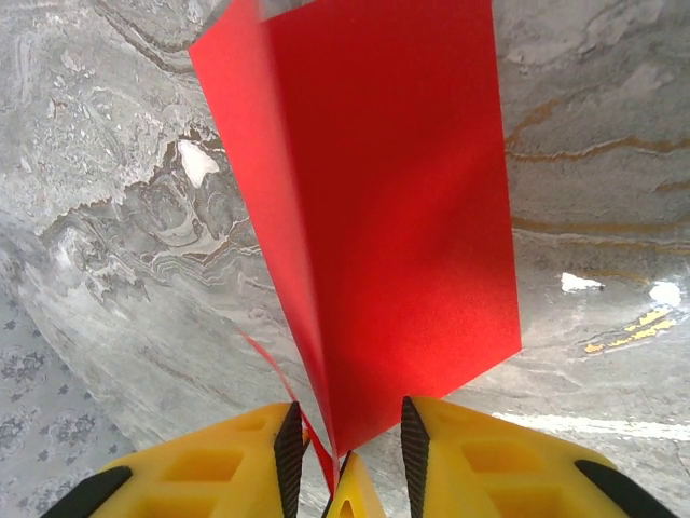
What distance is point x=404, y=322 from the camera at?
4.4 in from the camera.
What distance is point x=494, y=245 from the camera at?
4.1 in from the camera.
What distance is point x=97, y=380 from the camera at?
19.1 in from the camera.
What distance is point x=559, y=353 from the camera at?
4.4 in from the camera.
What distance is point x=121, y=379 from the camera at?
16.3 in from the camera.
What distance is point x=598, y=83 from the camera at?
3.0 in from the camera.
